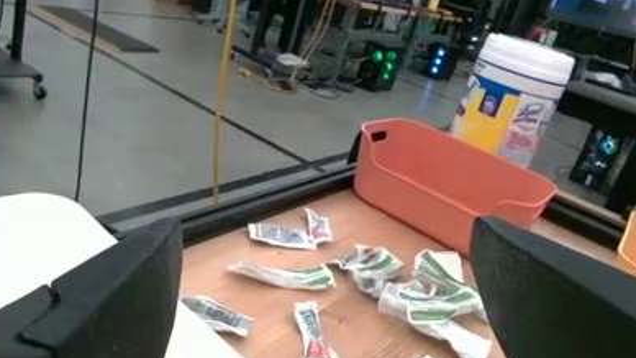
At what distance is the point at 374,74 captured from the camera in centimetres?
468.4

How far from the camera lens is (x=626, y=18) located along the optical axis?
4.465 feet

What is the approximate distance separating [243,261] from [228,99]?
121.55 inches

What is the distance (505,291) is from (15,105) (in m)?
2.75

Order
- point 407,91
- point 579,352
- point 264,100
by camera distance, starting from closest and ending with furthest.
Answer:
point 579,352 < point 264,100 < point 407,91

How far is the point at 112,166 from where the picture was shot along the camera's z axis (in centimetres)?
215.7

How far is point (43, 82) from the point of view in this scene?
272.2 cm

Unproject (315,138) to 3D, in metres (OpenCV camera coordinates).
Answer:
(-0.023, -0.243, 3.178)

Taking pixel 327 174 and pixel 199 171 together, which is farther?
pixel 199 171

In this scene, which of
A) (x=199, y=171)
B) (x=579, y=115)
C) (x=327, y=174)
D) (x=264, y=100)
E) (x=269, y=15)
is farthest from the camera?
(x=269, y=15)

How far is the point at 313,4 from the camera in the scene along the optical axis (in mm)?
4420

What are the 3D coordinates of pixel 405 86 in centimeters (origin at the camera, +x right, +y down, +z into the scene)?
(84.0, -90.8, 521.5)

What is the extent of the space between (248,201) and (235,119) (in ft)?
8.74

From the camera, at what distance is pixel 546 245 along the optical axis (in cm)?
9.2

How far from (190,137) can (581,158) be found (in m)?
2.58

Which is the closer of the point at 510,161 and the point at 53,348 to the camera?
the point at 53,348

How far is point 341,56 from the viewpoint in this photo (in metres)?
4.38

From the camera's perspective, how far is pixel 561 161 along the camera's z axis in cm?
376.5

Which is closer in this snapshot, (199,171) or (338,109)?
(199,171)

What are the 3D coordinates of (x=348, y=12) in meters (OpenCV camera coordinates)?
(0.241, -1.372, 4.324)

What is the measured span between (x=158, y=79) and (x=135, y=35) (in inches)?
43.15

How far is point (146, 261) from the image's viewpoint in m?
0.08

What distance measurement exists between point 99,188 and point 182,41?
2782 mm
